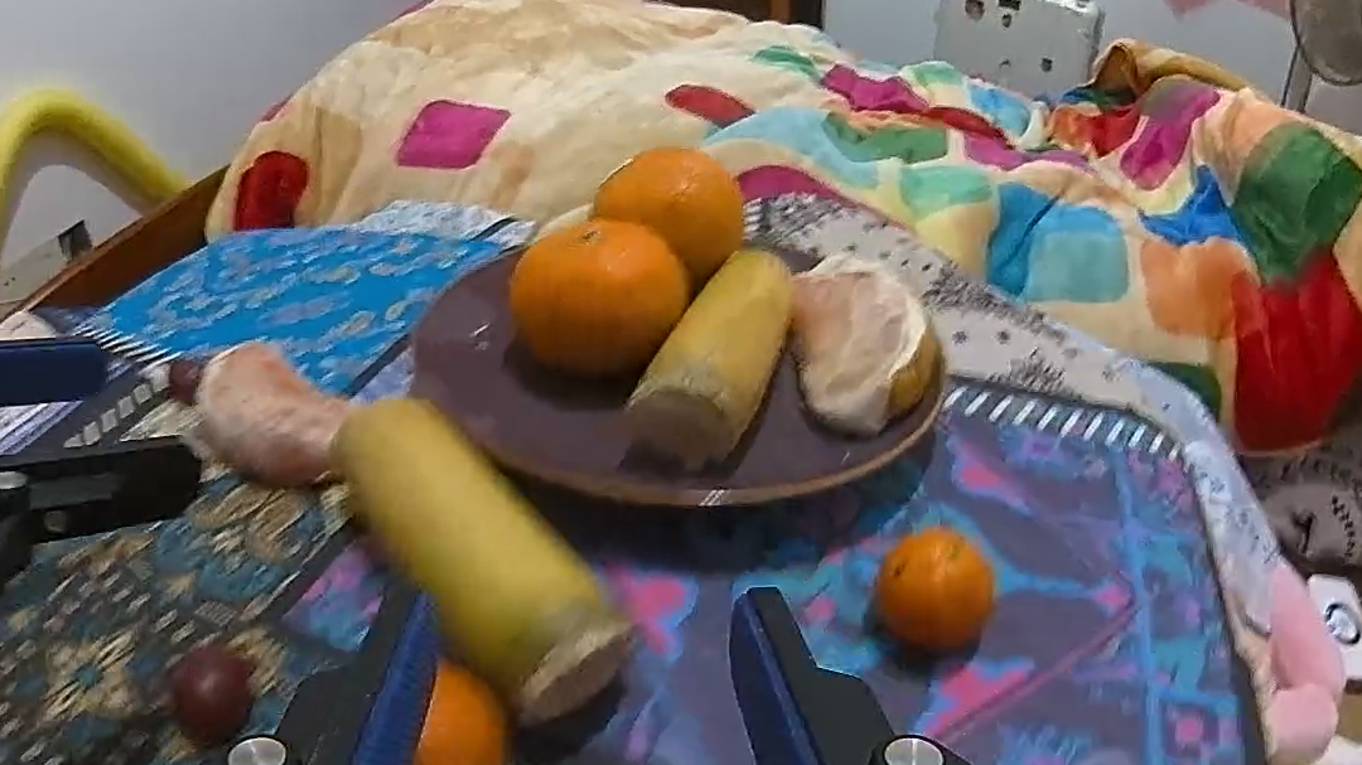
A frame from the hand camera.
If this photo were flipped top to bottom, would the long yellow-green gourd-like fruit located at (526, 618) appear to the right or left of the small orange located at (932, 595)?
left
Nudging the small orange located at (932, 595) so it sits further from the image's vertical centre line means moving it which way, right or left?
right
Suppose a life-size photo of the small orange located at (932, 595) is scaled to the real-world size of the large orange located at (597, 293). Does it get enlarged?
yes
